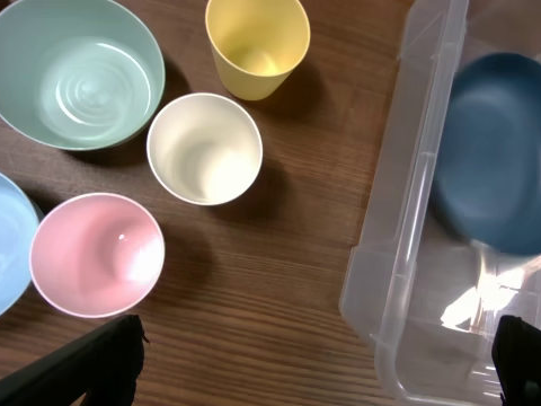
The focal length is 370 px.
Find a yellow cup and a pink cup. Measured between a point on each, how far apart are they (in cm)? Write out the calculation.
Yellow cup: at (258, 28), depth: about 32.1 cm
Pink cup: at (98, 244), depth: about 29.5 cm
Offset across the image: about 22.5 cm
Depth offset = 32.1 - 29.5 = 2.6 cm
Distance = sqrt(offset across the image^2 + depth offset^2) = sqrt(22.5^2 + 2.6^2) = 22.6 cm
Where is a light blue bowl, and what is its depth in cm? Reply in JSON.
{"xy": [0, 214], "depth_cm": 28.3}
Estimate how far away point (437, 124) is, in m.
0.24
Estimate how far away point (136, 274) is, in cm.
30.4
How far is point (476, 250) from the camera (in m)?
0.40
